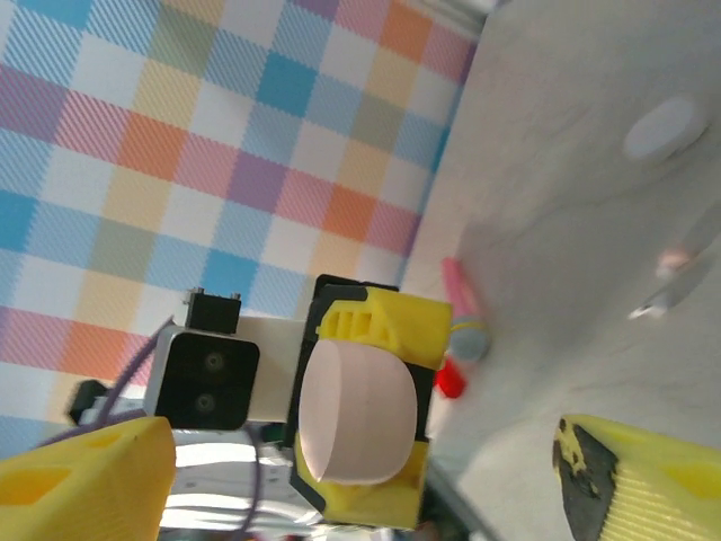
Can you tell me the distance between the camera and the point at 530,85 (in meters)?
0.61

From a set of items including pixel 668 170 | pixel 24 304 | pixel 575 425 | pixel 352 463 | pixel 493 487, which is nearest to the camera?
pixel 575 425

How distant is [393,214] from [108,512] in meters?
0.80

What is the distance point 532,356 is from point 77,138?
716 mm

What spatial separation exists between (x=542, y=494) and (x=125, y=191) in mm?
706

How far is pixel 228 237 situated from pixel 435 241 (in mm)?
354

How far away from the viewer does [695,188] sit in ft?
1.18

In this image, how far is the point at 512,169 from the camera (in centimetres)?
59.4

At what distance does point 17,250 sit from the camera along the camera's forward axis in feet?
2.21

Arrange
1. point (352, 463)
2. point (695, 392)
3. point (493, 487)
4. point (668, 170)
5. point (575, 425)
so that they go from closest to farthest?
1. point (575, 425)
2. point (352, 463)
3. point (695, 392)
4. point (668, 170)
5. point (493, 487)

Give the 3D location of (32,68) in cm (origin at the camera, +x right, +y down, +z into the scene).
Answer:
(-47.6, -30.1, 64.7)

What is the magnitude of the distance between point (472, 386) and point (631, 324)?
0.713 ft

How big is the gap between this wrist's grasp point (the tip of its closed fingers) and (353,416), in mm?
21

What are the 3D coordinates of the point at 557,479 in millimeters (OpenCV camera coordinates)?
(185, 191, 403)

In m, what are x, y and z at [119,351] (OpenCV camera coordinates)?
(-0.395, 0.133, 0.739)

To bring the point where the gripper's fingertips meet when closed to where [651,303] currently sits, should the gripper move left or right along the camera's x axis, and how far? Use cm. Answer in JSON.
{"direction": "right", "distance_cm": 23.7}

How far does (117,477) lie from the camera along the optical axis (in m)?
0.07

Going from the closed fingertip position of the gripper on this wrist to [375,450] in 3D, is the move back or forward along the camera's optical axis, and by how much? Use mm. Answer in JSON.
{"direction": "forward", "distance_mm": 23}

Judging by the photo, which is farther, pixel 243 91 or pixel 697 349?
pixel 243 91

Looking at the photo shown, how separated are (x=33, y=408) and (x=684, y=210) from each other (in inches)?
35.87

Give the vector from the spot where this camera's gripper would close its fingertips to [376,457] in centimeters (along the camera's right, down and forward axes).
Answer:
(0.4, 1.4, 2.4)

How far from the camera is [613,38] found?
488 millimetres

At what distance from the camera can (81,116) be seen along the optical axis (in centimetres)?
67.4

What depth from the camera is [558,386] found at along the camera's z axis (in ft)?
1.42

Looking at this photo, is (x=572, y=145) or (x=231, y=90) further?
(x=231, y=90)

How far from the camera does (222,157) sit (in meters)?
0.74

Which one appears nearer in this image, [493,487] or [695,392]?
[695,392]
